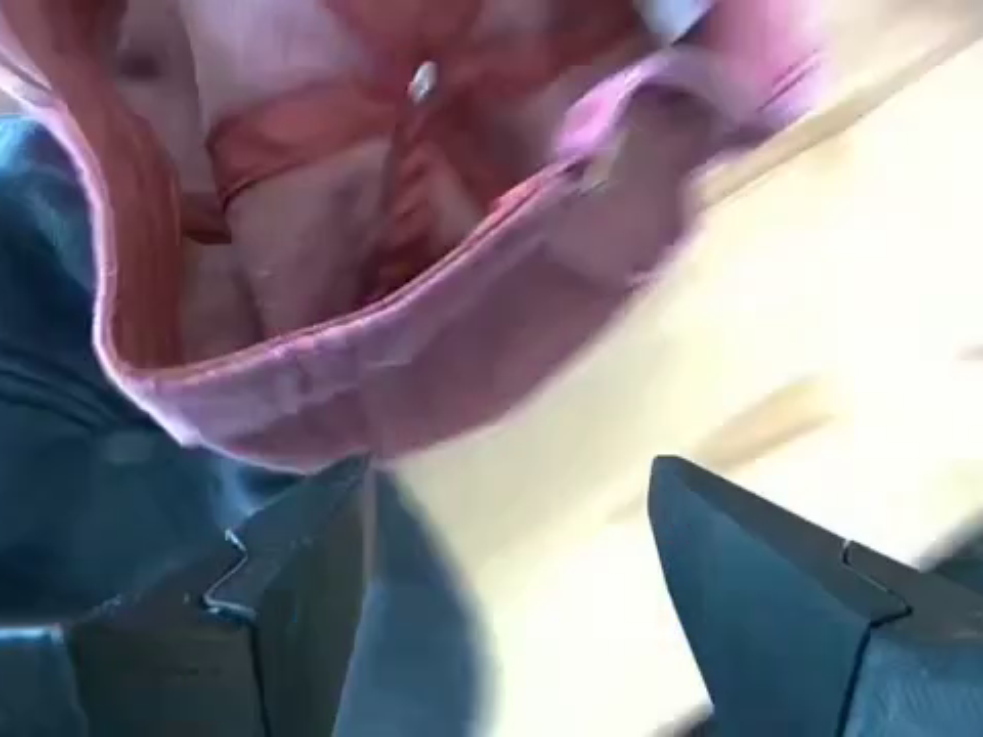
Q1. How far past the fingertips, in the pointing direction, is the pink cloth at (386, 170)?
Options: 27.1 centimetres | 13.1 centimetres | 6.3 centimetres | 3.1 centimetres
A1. 13.1 centimetres

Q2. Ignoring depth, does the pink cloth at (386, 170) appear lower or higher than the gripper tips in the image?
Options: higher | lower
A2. higher

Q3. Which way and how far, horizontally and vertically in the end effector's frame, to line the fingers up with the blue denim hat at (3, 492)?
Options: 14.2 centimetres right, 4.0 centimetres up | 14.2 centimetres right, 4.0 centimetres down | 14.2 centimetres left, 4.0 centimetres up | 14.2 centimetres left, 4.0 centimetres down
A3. 14.2 centimetres left, 4.0 centimetres down

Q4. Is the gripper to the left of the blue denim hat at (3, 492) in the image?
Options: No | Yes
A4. No

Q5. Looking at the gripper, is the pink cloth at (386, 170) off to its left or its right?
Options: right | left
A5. left

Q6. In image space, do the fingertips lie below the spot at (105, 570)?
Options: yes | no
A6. no

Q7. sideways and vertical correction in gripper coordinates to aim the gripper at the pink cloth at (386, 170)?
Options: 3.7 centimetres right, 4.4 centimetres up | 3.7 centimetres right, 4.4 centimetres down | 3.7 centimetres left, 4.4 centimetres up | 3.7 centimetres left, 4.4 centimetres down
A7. 3.7 centimetres left, 4.4 centimetres up

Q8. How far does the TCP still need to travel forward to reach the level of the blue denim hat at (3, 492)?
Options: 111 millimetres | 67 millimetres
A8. 67 millimetres

